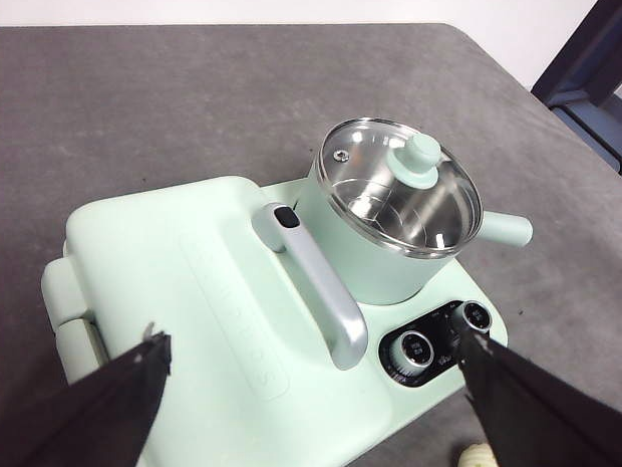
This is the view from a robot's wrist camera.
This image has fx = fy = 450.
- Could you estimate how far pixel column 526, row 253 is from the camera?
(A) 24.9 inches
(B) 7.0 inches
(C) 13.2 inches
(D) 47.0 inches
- (A) 24.9 inches
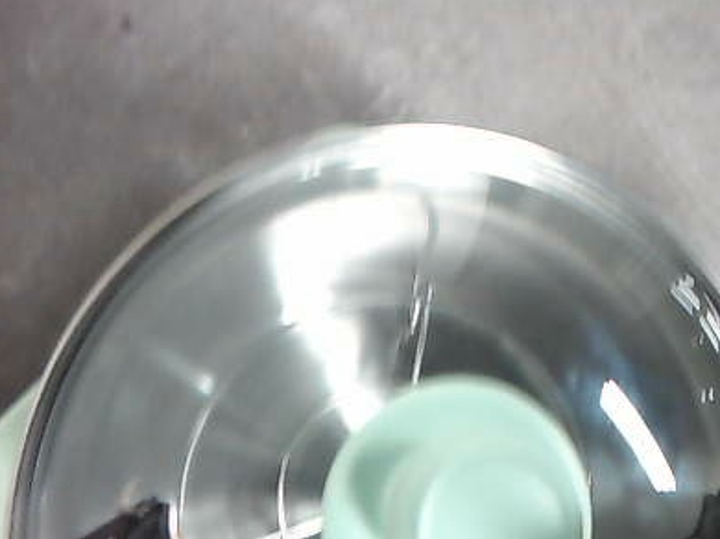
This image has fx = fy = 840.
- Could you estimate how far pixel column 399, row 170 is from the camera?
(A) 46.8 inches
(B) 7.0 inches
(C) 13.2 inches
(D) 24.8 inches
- (B) 7.0 inches
